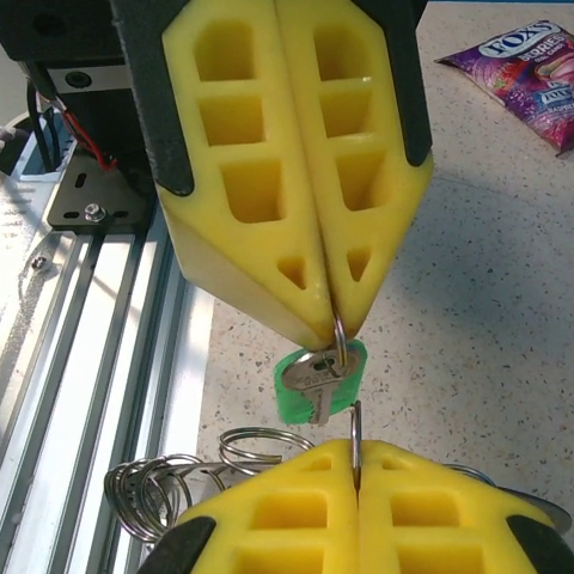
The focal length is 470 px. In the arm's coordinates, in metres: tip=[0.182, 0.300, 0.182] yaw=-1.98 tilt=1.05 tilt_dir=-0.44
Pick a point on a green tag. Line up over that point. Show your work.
Green tag: at (295, 409)
Going straight down, the gripper lands at: (337, 549)
Gap right in the picture: about -0.014 m
Gap up in the picture: about 0.015 m
Picture right, in the arm's axes = (cos(yaw), sin(yaw)) = (cos(-1.98), sin(-1.98)) = (-0.398, -0.917)
Picture up, in the arm's axes = (-sin(yaw), cos(yaw)) = (0.917, -0.398)
Move = gap right * picture right + gap up * picture up = -0.014 * (-0.398, -0.917) + 0.015 * (0.917, -0.398) = (0.019, 0.007) m
Goal = tip + move = (0.182, 0.300) + (0.019, 0.007) = (0.201, 0.307) m
Length of the move = sqrt(0.019^2 + 0.007^2) = 0.02025 m
Lined up to begin with (within 0.02 m)? 0.02025 >= 0.02, so no
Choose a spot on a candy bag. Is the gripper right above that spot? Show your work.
Candy bag: at (563, 86)
Going straight down, the gripper lands at: (337, 549)
Gap right in the picture: about 0.189 m
Gap up in the picture: about 0.350 m
Picture right, in the arm's axes = (cos(yaw), sin(yaw)) = (cos(-1.98), sin(-1.98)) = (-0.398, -0.917)
Picture up, in the arm's axes = (-sin(yaw), cos(yaw)) = (0.917, -0.398)
Move = gap right * picture right + gap up * picture up = 0.189 * (-0.398, -0.917) + 0.350 * (0.917, -0.398) = (0.246, -0.313) m
Goal = tip + move = (0.182, 0.300) + (0.246, -0.313) = (0.428, -0.013) m
Length of the move = sqrt(0.246^2 + (-0.313)^2) = 0.398 m
Lined up (within 0.02 m)? 0.398 >= 0.02, so no
